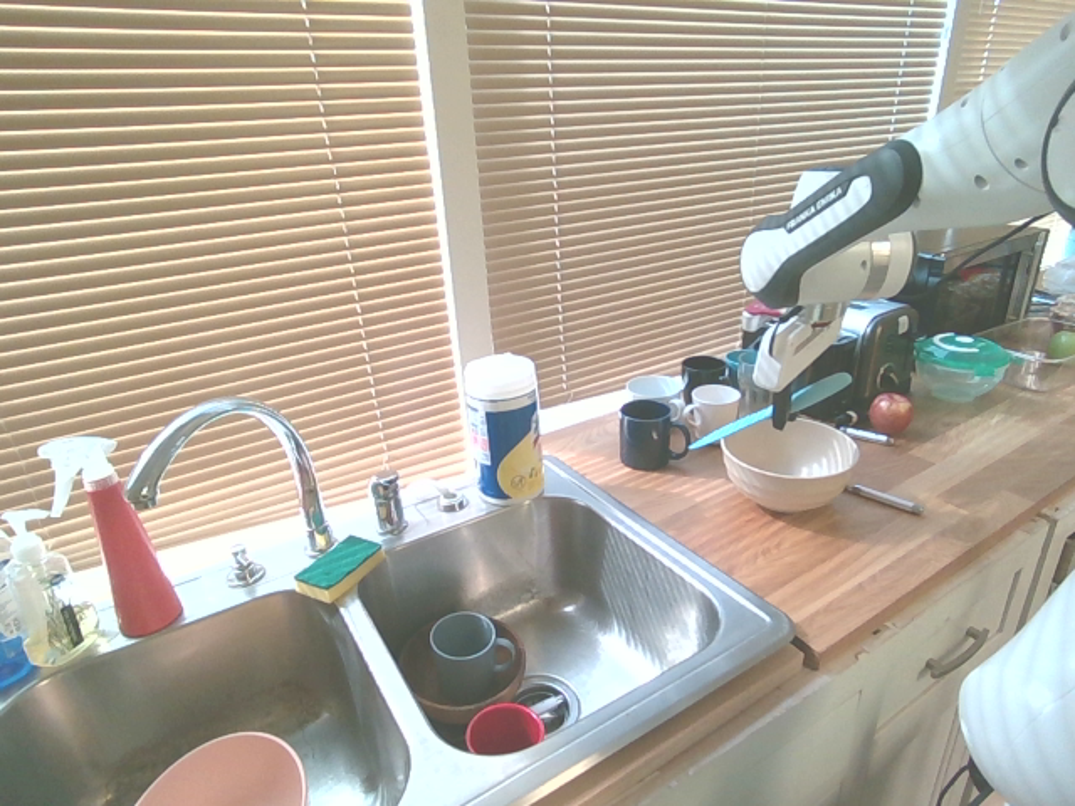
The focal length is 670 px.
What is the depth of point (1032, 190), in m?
0.462
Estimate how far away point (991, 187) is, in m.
0.477
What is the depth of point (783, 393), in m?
0.886
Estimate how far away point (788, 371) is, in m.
0.822
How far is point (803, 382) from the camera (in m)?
0.907
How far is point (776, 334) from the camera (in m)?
0.788
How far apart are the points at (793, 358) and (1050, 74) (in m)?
0.435
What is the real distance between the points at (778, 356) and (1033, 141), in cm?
37.8
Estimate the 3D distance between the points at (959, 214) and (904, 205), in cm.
3.9
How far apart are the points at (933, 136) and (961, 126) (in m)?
0.021
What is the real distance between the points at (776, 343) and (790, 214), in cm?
19.0
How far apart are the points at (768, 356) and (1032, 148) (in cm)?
38.2
